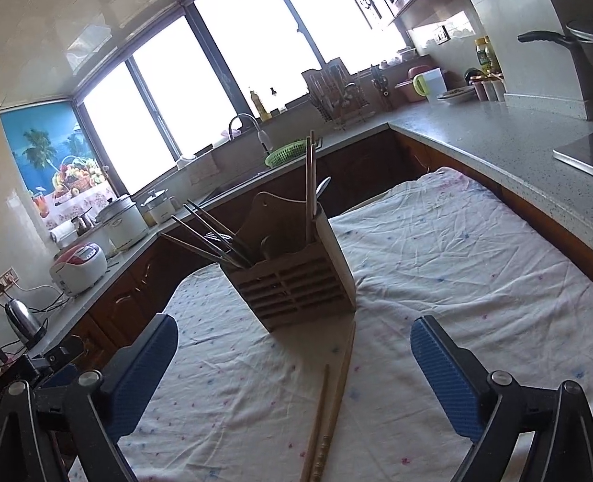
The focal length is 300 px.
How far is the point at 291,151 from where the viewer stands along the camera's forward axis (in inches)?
60.10

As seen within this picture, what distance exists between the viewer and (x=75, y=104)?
6.113 feet

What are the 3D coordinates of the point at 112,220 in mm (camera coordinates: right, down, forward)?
(-1125, -118, 1545)

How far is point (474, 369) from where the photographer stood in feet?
0.228

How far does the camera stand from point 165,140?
211.4cm

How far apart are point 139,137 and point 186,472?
249.8cm

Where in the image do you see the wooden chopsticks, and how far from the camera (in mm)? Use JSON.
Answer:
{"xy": [327, 421], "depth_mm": 259}

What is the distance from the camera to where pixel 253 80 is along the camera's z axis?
6.278 feet

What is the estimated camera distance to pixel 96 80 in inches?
71.06

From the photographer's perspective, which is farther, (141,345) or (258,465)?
(258,465)

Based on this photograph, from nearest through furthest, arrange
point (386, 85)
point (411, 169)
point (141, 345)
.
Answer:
point (141, 345), point (411, 169), point (386, 85)

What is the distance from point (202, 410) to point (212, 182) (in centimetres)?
191.8

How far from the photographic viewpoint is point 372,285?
0.397m

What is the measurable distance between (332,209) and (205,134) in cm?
126.0

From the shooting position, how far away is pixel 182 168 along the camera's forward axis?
209.8 cm

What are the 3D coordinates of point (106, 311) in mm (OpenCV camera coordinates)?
(-892, 341, 1147)

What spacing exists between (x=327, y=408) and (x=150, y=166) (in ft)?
8.118
